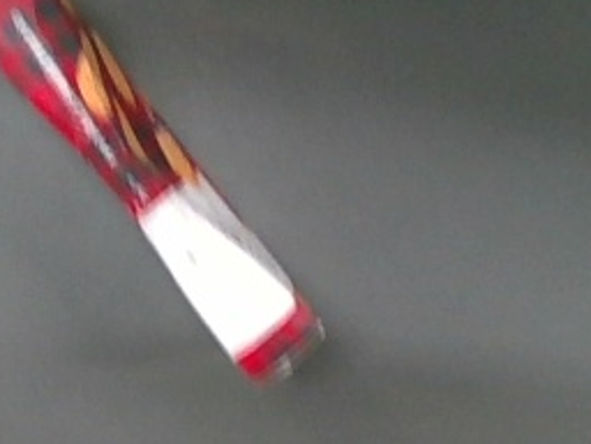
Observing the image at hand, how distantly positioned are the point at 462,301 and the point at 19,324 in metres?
0.249

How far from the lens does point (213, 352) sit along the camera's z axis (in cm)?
49.9

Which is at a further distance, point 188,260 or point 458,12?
point 458,12

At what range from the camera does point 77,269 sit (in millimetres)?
489

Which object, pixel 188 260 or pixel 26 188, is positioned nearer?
pixel 188 260

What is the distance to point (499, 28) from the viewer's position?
513 millimetres

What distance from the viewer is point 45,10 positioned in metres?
0.388

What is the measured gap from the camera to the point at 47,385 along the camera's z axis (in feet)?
1.601

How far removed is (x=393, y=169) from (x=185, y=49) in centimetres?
13.0

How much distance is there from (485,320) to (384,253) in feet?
0.229

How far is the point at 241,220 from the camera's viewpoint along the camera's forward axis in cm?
49.7

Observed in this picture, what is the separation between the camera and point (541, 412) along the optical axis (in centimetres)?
52.2

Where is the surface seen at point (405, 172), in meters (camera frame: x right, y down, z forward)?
(0.058, -0.026, 0.508)

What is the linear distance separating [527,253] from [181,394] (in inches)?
8.23

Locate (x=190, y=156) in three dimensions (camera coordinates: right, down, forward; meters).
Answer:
(-0.058, -0.035, 0.494)

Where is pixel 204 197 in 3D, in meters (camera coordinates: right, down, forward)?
(-0.048, -0.012, 0.471)

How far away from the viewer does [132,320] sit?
0.493m

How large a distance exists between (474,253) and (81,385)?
23.2 cm

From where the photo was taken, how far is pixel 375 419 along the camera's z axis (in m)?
0.510

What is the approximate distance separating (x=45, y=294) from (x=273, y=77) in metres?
0.172
